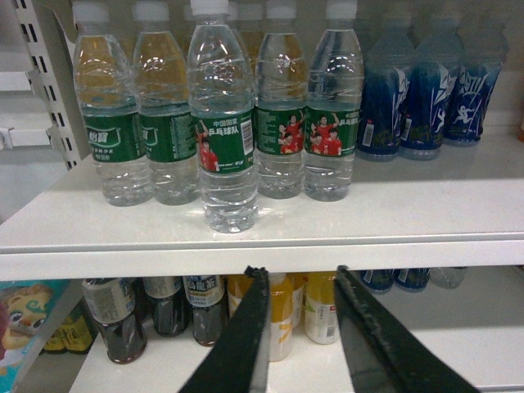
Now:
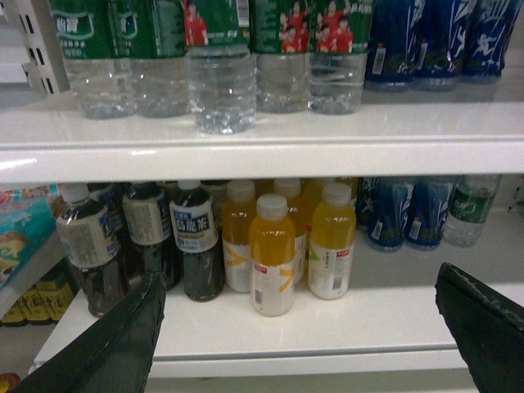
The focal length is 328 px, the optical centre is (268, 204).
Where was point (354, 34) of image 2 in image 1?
[342, 142]
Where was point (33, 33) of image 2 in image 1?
[55, 100]
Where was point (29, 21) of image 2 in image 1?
[52, 90]
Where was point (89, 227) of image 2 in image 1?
[111, 290]
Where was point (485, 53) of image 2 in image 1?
[464, 121]
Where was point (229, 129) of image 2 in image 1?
[236, 228]
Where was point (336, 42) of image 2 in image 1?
[327, 147]
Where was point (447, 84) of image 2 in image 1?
[430, 154]
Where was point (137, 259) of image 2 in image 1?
[150, 306]
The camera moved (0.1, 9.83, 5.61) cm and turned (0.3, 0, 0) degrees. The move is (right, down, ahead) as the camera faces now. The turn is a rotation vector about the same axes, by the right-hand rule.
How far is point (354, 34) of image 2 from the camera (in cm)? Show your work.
In image 1: (342, 142)
Lens distortion: small
Without the rotation = (342, 142) rotated by (-0.3, 0, 0) degrees = (342, 144)
Disparity in y = 144 - 34 = 110 px
Pixels from centre = 144 - 204 = -60 px
Depth = (focal length · move down - pixels from centre · move ahead) / disparity = (328 · 9.83 - (-60) · 5.61) / 110 = (3224.24 - (-336.6)) / 110 = 3560.84 / 110 = 32.4 cm
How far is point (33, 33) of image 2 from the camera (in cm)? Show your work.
In image 1: (55, 100)
Lens distortion: small
Without the rotation = (55, 100) rotated by (-0.3, 0, 0) degrees = (55, 102)
Disparity in y = 102 - 33 = 69 px
Pixels from centre = 102 - 204 = -102 px
Depth = (focal length · move down - pixels from centre · move ahead) / disparity = (328 · 9.83 - (-102) · 5.61) / 69 = (3224.24 - (-572.22)) / 69 = 3796.46 / 69 = 55.0 cm
